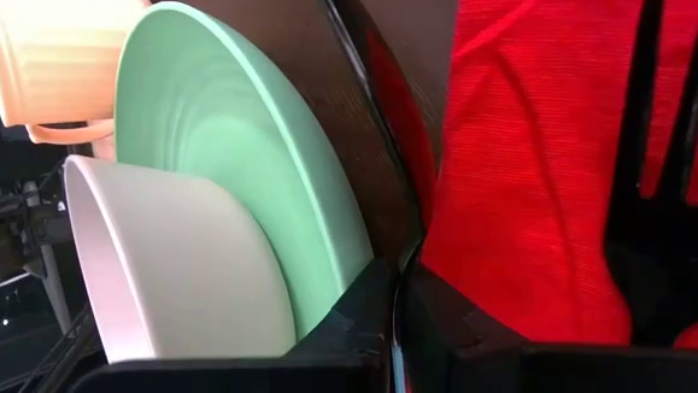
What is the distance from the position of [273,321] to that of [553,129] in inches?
4.98

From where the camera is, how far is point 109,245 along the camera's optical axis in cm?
23.5

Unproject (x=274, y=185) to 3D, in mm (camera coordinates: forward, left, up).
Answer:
(181, 34, 5)

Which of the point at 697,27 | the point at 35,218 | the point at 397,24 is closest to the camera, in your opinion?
the point at 697,27

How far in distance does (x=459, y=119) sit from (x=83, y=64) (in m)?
0.230

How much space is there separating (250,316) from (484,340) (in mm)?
114

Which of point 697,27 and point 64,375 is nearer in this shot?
point 697,27

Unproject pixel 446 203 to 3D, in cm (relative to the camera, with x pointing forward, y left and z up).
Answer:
(11.1, -2.8, -0.2)

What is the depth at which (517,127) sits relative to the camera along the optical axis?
9.9 centimetres

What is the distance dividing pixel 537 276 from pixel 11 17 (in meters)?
0.278

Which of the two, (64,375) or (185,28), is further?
(64,375)

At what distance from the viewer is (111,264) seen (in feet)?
0.786

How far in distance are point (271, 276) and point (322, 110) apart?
7.6cm

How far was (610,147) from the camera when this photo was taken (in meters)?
0.089

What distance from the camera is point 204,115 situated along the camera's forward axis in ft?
0.710

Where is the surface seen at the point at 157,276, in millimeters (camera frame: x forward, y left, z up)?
(133, 66, -27)

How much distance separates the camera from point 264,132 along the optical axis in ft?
0.582

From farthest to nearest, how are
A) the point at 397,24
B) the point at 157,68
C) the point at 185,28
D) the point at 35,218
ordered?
the point at 35,218, the point at 157,68, the point at 185,28, the point at 397,24

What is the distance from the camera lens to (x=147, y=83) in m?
0.220

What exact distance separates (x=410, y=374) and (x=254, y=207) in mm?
133

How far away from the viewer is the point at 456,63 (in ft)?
0.345

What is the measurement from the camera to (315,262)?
0.540 ft

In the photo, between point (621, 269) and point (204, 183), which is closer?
point (621, 269)
